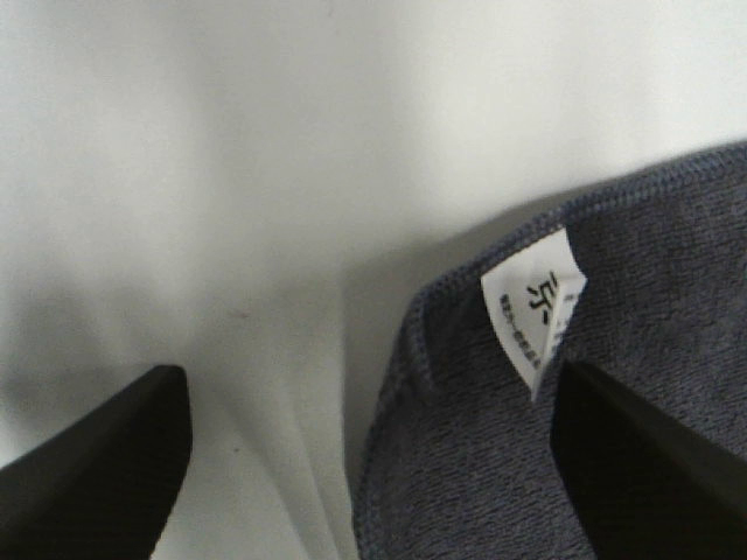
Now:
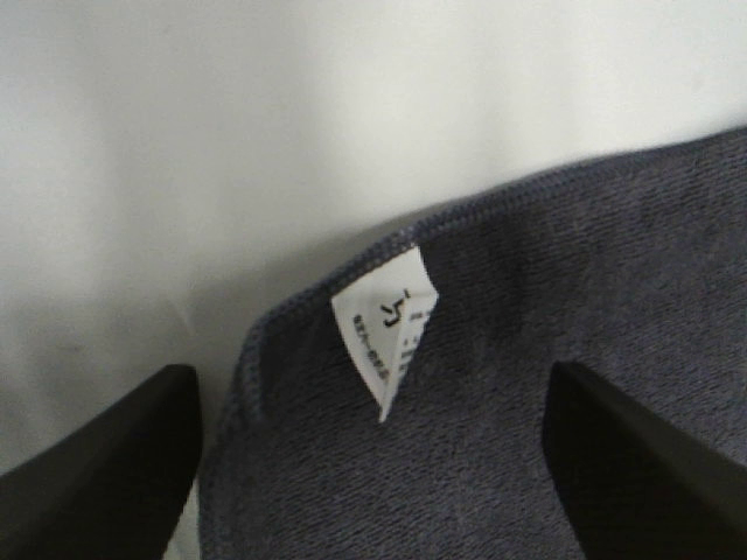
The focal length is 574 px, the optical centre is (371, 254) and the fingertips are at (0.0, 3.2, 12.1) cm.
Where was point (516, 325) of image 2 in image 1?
[665, 313]
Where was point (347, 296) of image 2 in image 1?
[496, 276]
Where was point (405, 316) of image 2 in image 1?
[560, 297]
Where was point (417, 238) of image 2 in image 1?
[564, 220]
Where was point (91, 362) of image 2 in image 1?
[257, 328]
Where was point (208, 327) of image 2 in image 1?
[356, 302]
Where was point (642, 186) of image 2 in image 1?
out of view
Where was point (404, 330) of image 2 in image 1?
[558, 311]
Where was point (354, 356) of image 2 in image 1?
[500, 335]
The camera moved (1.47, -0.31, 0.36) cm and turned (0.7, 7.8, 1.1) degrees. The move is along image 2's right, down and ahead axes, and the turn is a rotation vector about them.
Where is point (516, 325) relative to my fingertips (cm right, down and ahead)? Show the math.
Same point in image 1: (665, 313)
Lens distortion: small
Corrected for the turn = (665, 313) rotated by (-0.7, -7.8, -1.1) degrees = (574, 312)
Parallax in x = 574 - 516 = 58 px
Pixels from centre = 574 - 371 = 203 px
Depth = (focal length * move right - pixels from centre * move ahead) / parallax = (574 * 1.47 - 203 * 0.36) / 58 = (843.78 - 73.08) / 58 = 770.7 / 58 = 13.3 cm
Right of the camera = (x - centre x) * depth / focal length = (516 - 371) * 13.3 / 574 = 3.4 cm
Down from the camera = (y - centre y) * depth / focal length = (325 - 254) * 13.3 / 574 = 1.6 cm
Offset = (right, down, depth) - fingertips = (3.4, 1.6, 13.3) - (0.0, 3.2, 12.1) = (3.4, -1.6, 1.2) cm
Would the fingertips close on that exact spot? no
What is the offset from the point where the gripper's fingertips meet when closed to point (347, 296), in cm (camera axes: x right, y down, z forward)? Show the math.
Same point in image 1: (496, 276)
Lens distortion: small
Corrected for the turn = (496, 276) rotated by (-0.7, -7.8, -1.1) degrees = (417, 281)
Parallax in x = 417 - 347 = 70 px
Pixels from centre = 417 - 371 = 46 px
Depth = (focal length * move right - pixels from centre * move ahead) / parallax = (574 * 1.47 - 46 * 0.36) / 70 = (843.78 - 16.56) / 70 = 827.22 / 70 = 11.8 cm
Right of the camera = (x - centre x) * depth / focal length = (347 - 371) * 11.8 / 574 = -0.5 cm
Down from the camera = (y - centre y) * depth / focal length = (296 - 254) * 11.8 / 574 = 0.9 cm
Offset = (right, down, depth) - fingertips = (-0.5, 0.9, 11.8) - (0.0, 3.2, 12.1) = (-0.5, -2.3, -0.3) cm
Would the fingertips close on that exact spot? no
